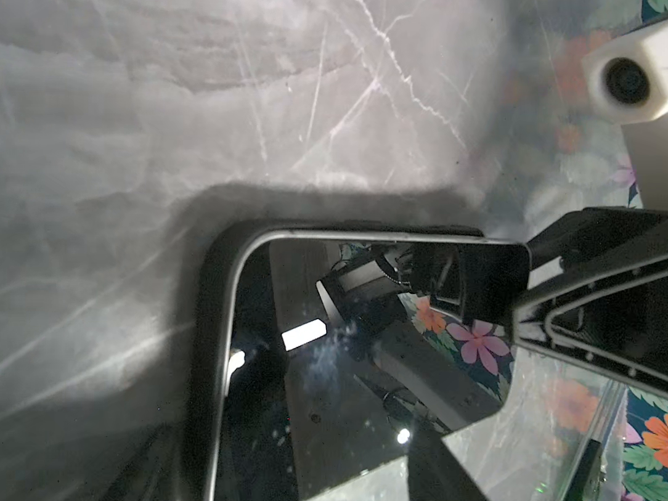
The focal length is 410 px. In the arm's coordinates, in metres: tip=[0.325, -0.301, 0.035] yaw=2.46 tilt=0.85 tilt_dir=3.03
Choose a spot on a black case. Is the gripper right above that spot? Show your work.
Black case: pixel (206, 351)
Spot straight below the gripper: (258, 429)
Offset right in the image ≈ -0.012 m
Offset up in the image ≈ 0.020 m
Image right, in the arm's axes = (cos(yaw), sin(yaw)) = (cos(2.46), sin(2.46)) = (-0.777, 0.630)
Image up, in the arm's axes = (-sin(yaw), cos(yaw)) = (-0.630, -0.777)
Move = offset right × image right + offset up × image up = -0.012 × (-0.777, 0.630) + 0.020 × (-0.630, -0.777) = (-0.003, -0.023) m
Target = tip + move = (0.325, -0.301) + (-0.003, -0.023) = (0.322, -0.324) m
Length of the move = √((-0.003)² + (-0.023)²) = 0.023 m
Lined up (within 0.02 m)? 0.023 ≥ 0.02, so no
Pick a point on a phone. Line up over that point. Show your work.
Phone: pixel (338, 383)
Spot straight below the gripper: (258, 429)
Offset right in the image ≈ 0.027 m
Offset up in the image ≈ 0.003 m
Image right, in the arm's axes = (cos(yaw), sin(yaw)) = (cos(2.46), sin(2.46)) = (-0.777, 0.630)
Image up, in the arm's axes = (-sin(yaw), cos(yaw)) = (-0.630, -0.777)
Move = offset right × image right + offset up × image up = 0.027 × (-0.777, 0.630) + 0.003 × (-0.630, -0.777) = (-0.023, 0.015) m
Target = tip + move = (0.325, -0.301) + (-0.023, 0.015) = (0.302, -0.286) m
Length of the move = √((-0.023)² + 0.015²) = 0.027 m
Lined up before moving (within 0.02 m)? 0.027 ≥ 0.02, so no
